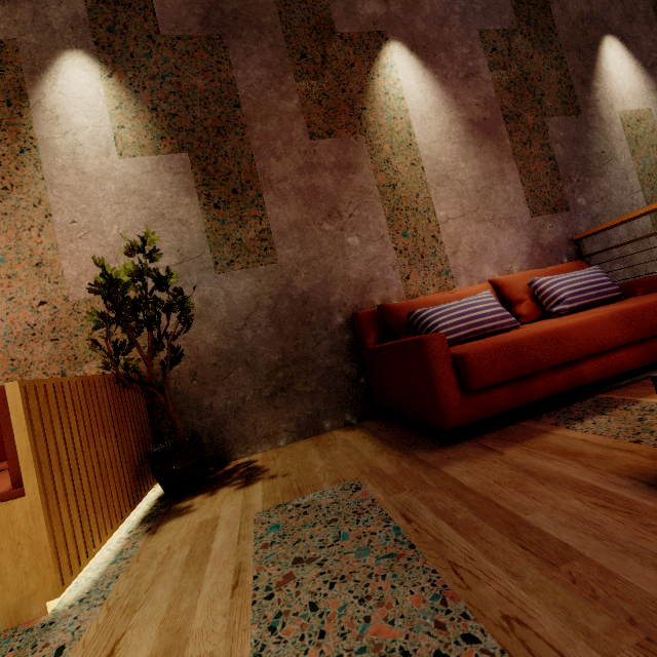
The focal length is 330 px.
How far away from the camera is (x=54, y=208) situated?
2.36 metres

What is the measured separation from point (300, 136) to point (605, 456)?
2.94 metres

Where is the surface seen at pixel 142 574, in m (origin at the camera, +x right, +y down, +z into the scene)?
(-0.69, 0.91, 1.22)

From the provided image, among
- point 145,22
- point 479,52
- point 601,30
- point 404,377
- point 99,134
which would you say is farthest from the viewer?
point 601,30

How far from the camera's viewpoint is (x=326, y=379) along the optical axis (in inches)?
104

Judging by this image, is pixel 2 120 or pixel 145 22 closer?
pixel 2 120

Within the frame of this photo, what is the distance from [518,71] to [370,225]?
2.42 m

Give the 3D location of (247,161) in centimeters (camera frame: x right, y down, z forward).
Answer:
(-66, -136, 269)

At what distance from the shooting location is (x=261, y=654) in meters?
0.76

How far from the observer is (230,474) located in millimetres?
2127

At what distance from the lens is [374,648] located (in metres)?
0.71

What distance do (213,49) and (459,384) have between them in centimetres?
324

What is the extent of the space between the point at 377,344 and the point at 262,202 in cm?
147

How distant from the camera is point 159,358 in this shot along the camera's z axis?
2.40 metres

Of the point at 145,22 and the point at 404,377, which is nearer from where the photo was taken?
the point at 404,377

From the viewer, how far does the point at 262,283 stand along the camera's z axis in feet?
8.55

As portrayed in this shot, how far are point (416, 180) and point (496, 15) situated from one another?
212cm

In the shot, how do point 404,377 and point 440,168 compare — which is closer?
point 404,377

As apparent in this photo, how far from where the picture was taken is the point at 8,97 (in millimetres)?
2369

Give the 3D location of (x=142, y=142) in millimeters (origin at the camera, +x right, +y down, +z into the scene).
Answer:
(-1435, -1435, 2529)

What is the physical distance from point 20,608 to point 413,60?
443cm

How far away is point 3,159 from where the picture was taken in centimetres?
232

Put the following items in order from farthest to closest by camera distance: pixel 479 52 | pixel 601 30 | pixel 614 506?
pixel 601 30
pixel 479 52
pixel 614 506
